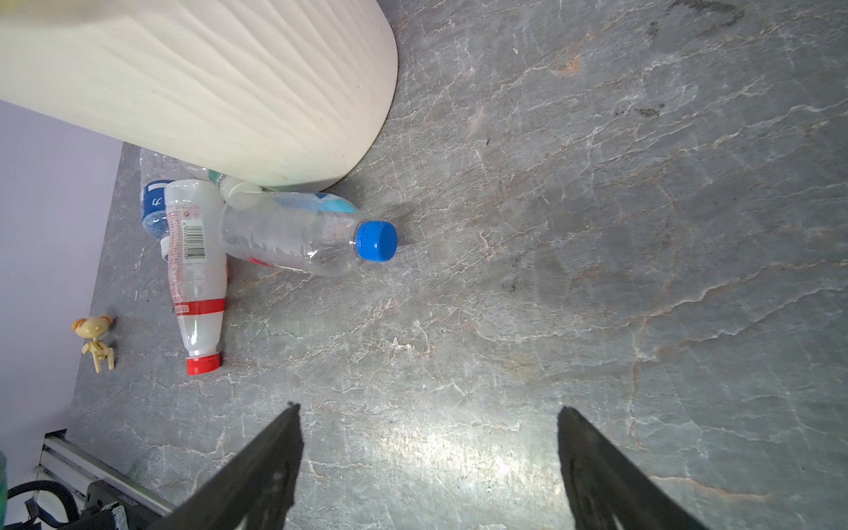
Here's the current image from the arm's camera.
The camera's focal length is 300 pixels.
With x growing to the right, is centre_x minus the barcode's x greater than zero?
yes

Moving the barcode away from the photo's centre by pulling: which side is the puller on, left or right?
left

